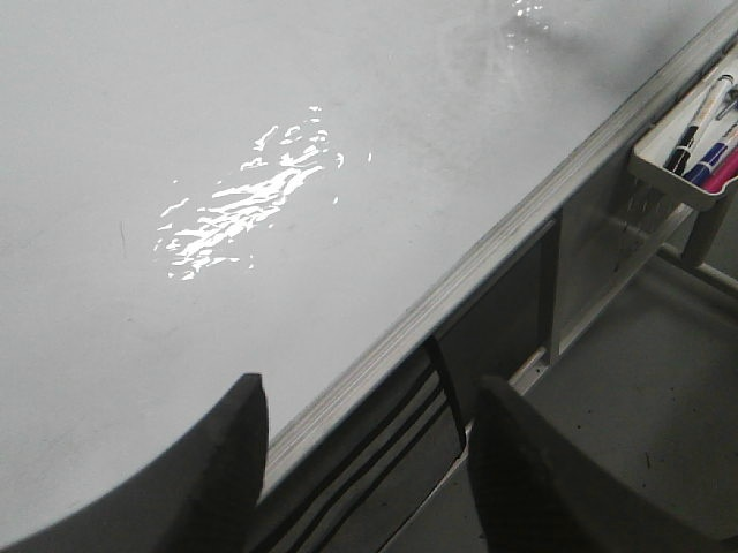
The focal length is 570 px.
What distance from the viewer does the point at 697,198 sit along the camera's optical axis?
50.4cm

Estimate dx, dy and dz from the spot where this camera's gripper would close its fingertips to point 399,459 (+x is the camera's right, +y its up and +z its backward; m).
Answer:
(0.026, -0.147, -0.385)

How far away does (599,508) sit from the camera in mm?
71

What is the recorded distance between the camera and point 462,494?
3.412 ft

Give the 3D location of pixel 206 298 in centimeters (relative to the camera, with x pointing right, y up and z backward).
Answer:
(-8.0, -2.2, -27.8)

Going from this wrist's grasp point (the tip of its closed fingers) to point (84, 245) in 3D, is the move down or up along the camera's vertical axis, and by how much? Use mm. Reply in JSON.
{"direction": "up", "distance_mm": 36}

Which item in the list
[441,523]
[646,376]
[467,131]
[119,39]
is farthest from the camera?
[646,376]

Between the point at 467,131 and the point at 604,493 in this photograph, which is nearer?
the point at 604,493

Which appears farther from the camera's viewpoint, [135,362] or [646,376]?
[646,376]

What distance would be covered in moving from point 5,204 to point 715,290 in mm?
1258

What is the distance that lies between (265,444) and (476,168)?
253mm

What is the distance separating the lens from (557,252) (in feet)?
1.688

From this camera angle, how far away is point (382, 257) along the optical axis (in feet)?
1.032

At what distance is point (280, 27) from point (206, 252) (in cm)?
11.8

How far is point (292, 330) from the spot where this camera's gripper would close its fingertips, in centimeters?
18.4

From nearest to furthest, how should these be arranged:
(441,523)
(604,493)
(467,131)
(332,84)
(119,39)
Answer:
1. (604,493)
2. (119,39)
3. (332,84)
4. (467,131)
5. (441,523)

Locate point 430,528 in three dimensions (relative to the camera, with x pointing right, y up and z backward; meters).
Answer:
(0.108, -0.490, -1.022)

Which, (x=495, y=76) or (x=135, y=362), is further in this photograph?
(x=495, y=76)

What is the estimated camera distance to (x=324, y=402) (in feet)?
0.995

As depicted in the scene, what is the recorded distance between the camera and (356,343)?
0.311m

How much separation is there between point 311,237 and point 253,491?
20.1 centimetres

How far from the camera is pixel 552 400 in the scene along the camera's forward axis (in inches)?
43.49

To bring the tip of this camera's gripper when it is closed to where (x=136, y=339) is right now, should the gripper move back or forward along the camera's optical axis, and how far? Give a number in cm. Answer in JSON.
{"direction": "forward", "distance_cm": 15.0}

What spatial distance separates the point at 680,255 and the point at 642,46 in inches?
34.27

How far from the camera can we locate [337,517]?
47.0 cm

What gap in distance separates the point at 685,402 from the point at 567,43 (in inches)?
36.53

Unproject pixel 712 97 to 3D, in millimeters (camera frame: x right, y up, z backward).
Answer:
(332, 152, -558)
